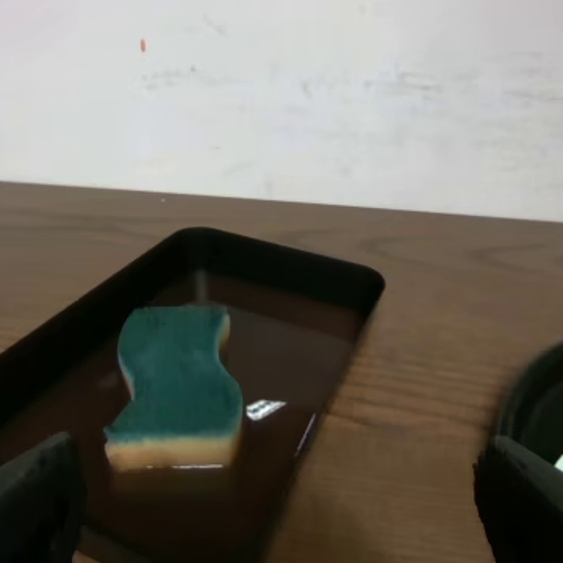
### the green scouring sponge at column 175, row 429 how wide
(Unit: mm)
63 mm.

### Can you tell how far the rectangular dark tray at column 297, row 296 is from the camera in mm?
433 mm.

### Depth estimate for the green scouring sponge at column 175, row 429, please. (Unit: mm)
272 mm.

### How much is the distance from the rectangular dark tray at column 297, row 296 to the green scouring sponge at column 175, row 429 in mm?
188 mm.

